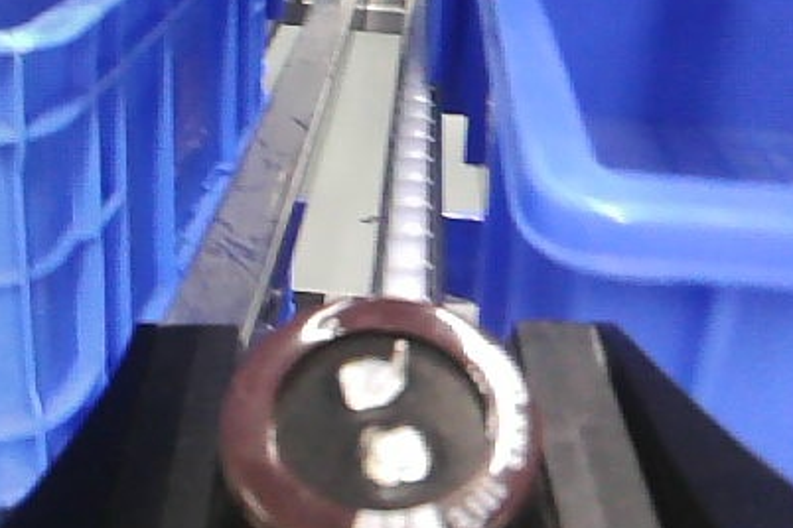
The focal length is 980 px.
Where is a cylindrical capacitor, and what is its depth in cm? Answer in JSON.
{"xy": [379, 436], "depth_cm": 8.3}
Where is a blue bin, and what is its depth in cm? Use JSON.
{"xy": [2, 44], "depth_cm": 26.4}
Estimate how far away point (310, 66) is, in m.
0.696
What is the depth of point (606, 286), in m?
0.211
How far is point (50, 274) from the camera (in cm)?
30.9
